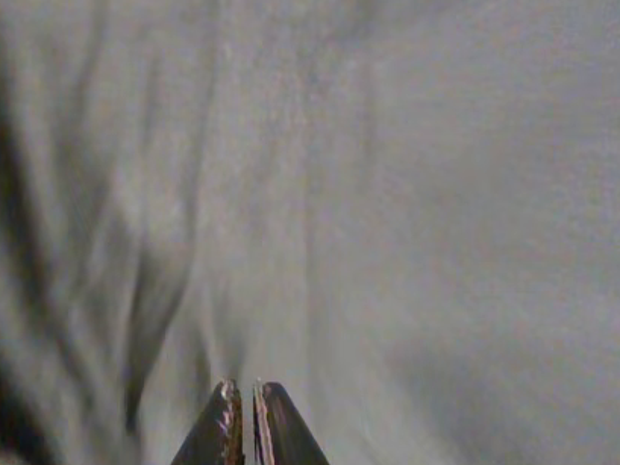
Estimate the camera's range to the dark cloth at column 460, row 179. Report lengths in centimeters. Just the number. 13.7
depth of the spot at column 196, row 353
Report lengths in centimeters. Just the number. 17.1
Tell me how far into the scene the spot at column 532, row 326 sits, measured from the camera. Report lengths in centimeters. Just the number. 13.7
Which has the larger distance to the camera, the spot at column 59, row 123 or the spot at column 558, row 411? spot at column 59, row 123
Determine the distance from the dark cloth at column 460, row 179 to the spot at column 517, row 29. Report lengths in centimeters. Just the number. 4.0
